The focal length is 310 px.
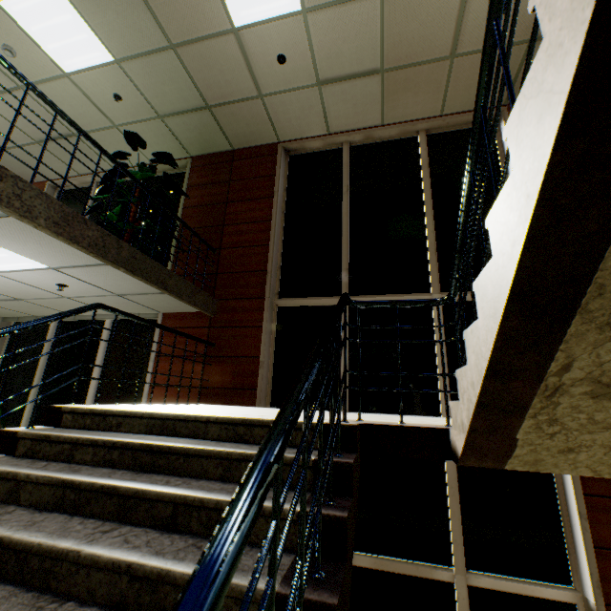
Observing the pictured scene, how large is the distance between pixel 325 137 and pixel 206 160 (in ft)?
8.36

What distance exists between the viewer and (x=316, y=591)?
3.66 feet

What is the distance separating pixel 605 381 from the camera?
1.23 meters

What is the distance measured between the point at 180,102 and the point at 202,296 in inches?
138

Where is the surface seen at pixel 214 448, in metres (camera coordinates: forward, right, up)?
(1.92, -0.57, -0.90)

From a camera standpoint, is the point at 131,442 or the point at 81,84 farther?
the point at 81,84

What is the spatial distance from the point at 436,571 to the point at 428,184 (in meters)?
5.51

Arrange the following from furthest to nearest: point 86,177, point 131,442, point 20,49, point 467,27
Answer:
1. point 86,177
2. point 20,49
3. point 467,27
4. point 131,442

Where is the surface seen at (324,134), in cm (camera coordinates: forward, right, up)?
(589, 36, 330)

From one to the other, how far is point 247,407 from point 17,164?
7.95 meters

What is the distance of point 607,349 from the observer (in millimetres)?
1130

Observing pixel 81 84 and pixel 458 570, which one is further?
pixel 81 84

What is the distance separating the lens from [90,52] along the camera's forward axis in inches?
183

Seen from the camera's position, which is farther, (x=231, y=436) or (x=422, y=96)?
(x=422, y=96)

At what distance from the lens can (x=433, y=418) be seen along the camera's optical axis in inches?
136

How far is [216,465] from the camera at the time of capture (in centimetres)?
189

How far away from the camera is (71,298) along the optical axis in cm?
493

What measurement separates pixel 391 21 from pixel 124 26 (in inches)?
146

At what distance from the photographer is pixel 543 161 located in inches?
31.4

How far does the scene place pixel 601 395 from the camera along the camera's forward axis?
4.22 ft

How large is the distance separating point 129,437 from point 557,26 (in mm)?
2864

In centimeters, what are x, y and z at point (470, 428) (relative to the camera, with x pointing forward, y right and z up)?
(160, 86, -64)

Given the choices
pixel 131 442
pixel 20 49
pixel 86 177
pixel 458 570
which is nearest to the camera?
pixel 131 442
